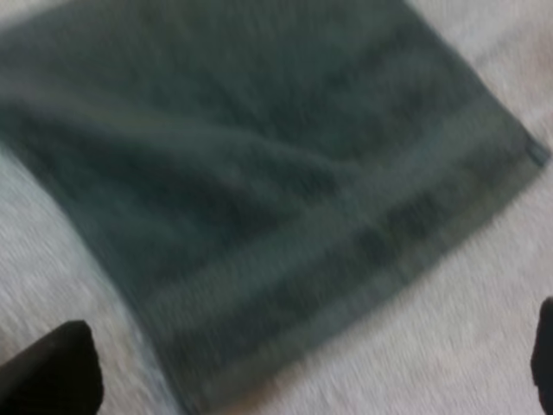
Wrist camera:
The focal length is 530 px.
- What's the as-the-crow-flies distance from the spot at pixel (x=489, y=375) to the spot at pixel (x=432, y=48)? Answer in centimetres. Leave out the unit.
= 22.8
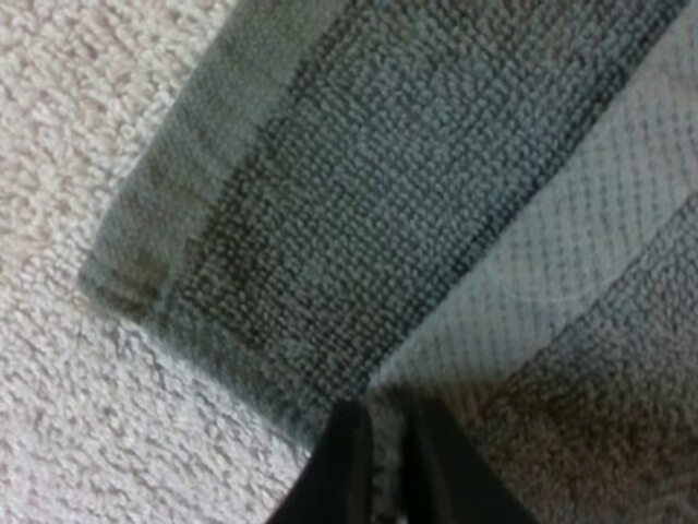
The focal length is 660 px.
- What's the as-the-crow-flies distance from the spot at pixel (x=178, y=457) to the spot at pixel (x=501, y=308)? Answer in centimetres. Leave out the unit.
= 6.5
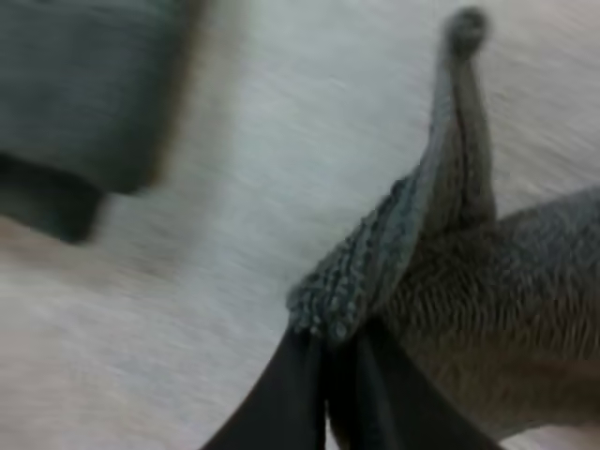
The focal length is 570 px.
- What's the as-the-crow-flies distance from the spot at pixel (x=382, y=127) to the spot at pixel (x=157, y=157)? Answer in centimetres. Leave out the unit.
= 12.0
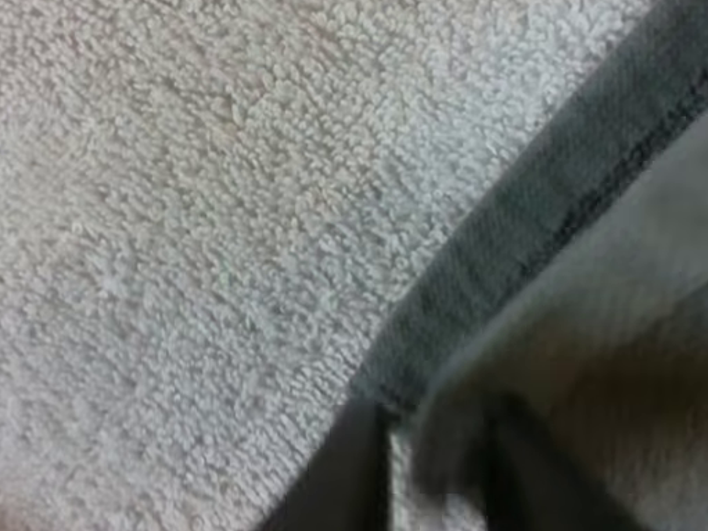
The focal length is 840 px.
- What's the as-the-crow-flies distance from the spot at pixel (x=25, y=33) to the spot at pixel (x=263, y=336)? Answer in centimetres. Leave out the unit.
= 6.6
